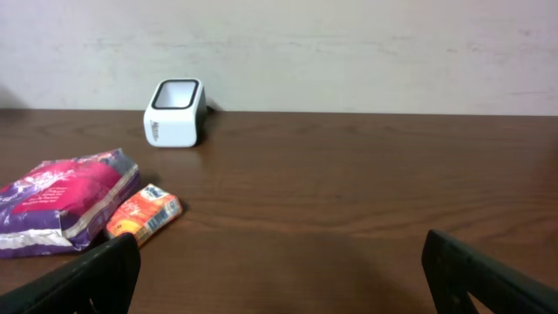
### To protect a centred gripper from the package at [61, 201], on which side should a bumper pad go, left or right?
left

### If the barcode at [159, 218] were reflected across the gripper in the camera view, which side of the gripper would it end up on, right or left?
right

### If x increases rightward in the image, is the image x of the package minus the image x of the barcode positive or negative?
negative

